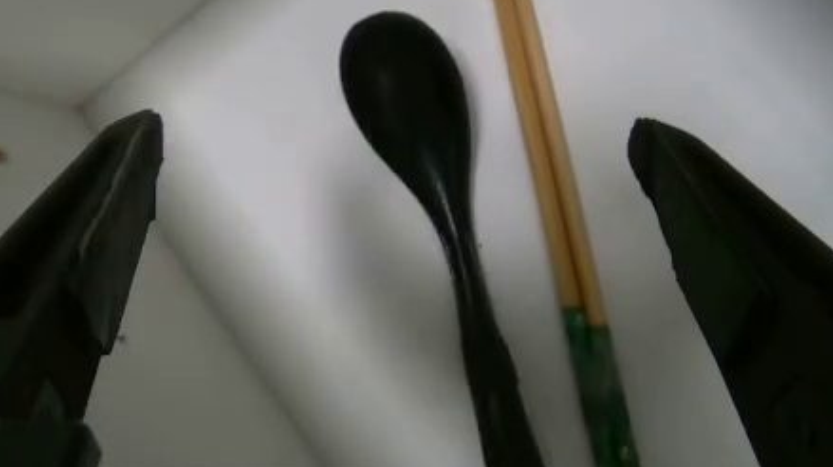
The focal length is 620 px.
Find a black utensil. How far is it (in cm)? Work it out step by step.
Location: (401, 76)
Edge pixels: (375, 14), (517, 387)
Span in the image = √((517 - 375)² + (387 - 14)²) = 399 px
True span ≈ 13.5 cm
Depth = focal length · true span / span in the image = 620 · 13.5 / 399 = 21.0 cm
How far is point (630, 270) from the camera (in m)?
0.202
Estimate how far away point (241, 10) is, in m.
0.240
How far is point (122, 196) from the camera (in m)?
0.099
